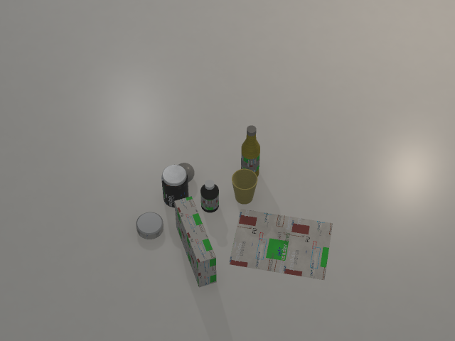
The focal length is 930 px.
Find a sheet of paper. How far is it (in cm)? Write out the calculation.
Pixel: (281, 244)
Endpoints: (234, 236), (328, 251)
Size in pixels = √((328 − 234)² + (251 − 236)²) = 95 px
True size ≈ 29.5 cm
Distance from the camera = focal length × true size / size in pixels = 930 × 29.5 / 95 = 288.8 cm
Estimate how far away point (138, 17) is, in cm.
350.3
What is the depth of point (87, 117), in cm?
321.3
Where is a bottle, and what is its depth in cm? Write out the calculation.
Pixel: (251, 151)
Endpoints: (242, 150), (259, 150)
Size in pixels = 259 − 242 = 17 px
True size ≈ 5.6 cm
Distance from the camera = focal length × true size / size in pixels = 930 × 5.6 / 17 = 306.4 cm
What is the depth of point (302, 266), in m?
2.865
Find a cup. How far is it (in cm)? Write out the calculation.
Pixel: (244, 185)
Endpoints: (244, 169), (244, 204)
Size in pixels = 204 − 169 = 35 px
True size ≈ 11.2 cm
Distance from the camera = focal length × true size / size in pixels = 930 × 11.2 / 35 = 297.6 cm
